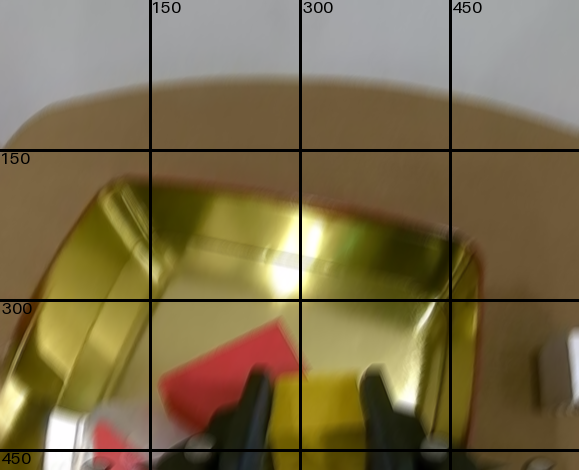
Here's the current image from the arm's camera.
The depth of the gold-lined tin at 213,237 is 17 centimeters.
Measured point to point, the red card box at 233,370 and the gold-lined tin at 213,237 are 7 centimeters apart.
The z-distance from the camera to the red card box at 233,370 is 13 centimeters.
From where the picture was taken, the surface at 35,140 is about 31 centimeters away.
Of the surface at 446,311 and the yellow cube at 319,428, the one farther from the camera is the surface at 446,311.
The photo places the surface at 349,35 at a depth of 24 centimeters.
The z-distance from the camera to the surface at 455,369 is 11 centimeters.
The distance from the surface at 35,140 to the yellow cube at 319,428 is 40 centimeters.
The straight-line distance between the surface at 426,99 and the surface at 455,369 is 21 centimeters.
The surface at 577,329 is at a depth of 13 centimeters.
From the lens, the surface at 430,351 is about 14 centimeters away.
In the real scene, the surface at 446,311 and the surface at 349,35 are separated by 22 centimeters, point to point.
